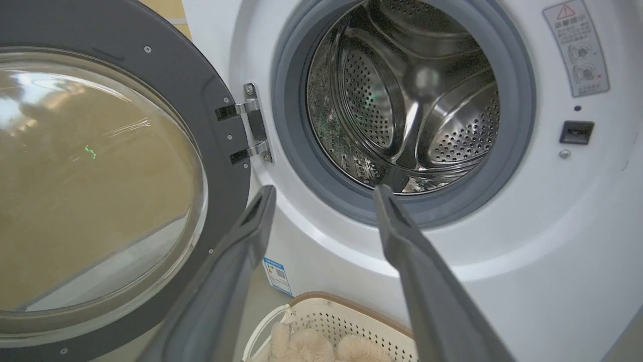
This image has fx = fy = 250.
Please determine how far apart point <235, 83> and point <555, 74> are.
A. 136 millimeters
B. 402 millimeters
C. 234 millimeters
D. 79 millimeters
B.
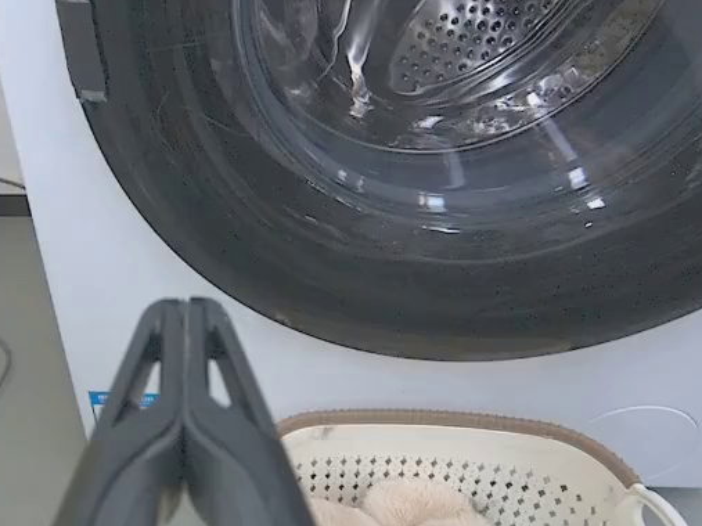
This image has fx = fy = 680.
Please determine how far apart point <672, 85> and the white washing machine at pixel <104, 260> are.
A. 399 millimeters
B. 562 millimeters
A.
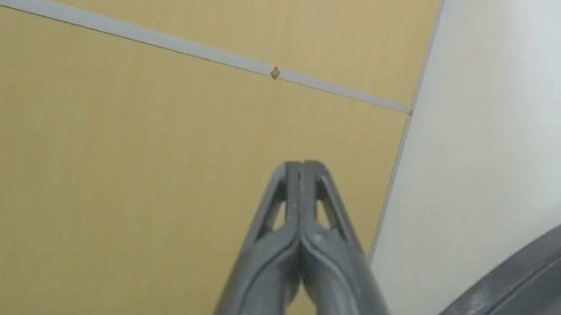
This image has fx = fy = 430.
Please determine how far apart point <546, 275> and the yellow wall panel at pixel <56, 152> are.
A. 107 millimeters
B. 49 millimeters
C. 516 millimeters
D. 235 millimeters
C.
